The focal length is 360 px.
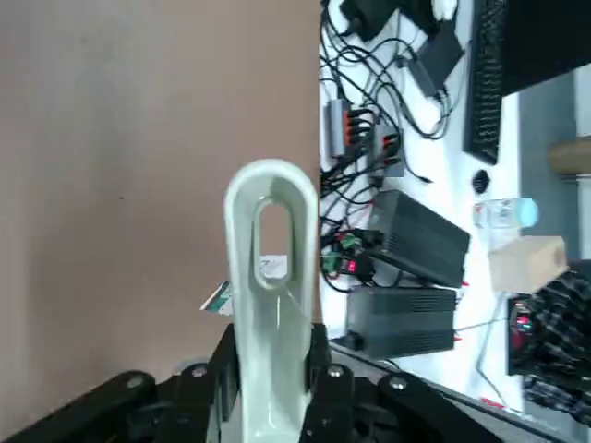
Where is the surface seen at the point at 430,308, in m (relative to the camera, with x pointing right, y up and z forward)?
(0.266, -0.163, 0.710)

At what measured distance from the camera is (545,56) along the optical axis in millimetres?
644

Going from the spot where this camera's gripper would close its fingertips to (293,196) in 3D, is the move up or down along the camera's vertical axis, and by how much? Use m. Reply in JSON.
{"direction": "up", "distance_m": 0.061}

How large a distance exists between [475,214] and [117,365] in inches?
32.23

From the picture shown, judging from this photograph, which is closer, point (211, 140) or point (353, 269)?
point (211, 140)

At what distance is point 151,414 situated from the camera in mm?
81

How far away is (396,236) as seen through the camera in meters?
0.64

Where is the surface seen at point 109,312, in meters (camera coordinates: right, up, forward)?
(-0.219, -0.100, 0.416)

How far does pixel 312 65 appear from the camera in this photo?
0.59 metres

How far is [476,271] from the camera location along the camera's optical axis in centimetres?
87.9

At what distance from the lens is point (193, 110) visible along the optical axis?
477 mm

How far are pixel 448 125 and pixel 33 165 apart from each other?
788mm

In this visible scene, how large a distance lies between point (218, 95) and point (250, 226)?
1.392 feet

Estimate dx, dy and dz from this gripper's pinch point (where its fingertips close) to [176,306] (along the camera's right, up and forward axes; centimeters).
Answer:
(-14.7, -5.3, 30.4)

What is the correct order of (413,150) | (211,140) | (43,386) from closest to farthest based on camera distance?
(43,386)
(211,140)
(413,150)

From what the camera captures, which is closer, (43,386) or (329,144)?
(43,386)

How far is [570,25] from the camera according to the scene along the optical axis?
61.3cm

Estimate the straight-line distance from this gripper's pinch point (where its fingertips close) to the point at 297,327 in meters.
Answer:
0.03

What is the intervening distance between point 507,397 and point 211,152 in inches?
39.00

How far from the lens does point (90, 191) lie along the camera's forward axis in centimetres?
40.6

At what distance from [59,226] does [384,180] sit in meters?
0.53

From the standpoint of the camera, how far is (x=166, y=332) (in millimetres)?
452

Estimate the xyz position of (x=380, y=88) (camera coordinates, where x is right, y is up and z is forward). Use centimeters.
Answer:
(16.3, 27.0, 69.4)

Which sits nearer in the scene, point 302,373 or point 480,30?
point 302,373

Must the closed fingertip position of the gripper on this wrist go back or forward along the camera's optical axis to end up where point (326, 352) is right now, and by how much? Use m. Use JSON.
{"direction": "back", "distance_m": 0.032}

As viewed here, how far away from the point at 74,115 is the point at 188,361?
0.33 m

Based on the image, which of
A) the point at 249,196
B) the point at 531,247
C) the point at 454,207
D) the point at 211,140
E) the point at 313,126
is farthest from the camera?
the point at 531,247
